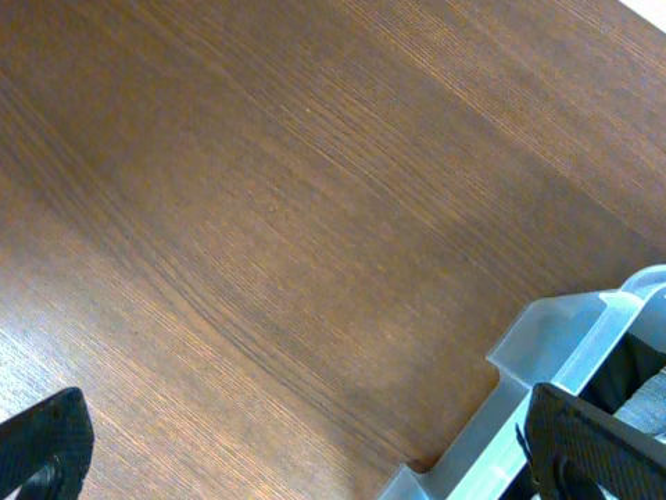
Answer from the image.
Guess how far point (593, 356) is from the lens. The depth is 0.225 m.
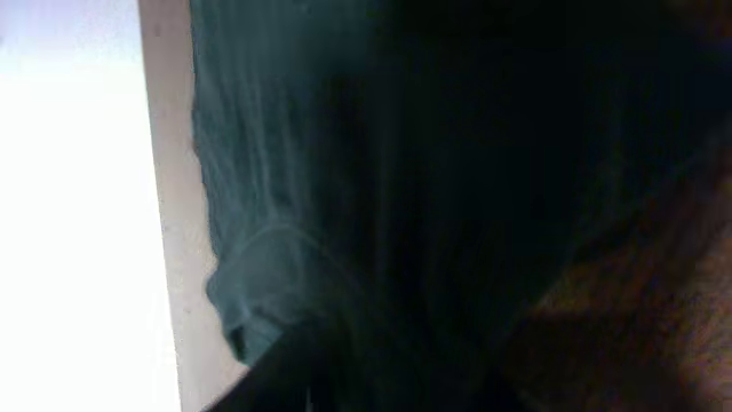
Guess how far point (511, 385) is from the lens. The depth is 0.062 m.
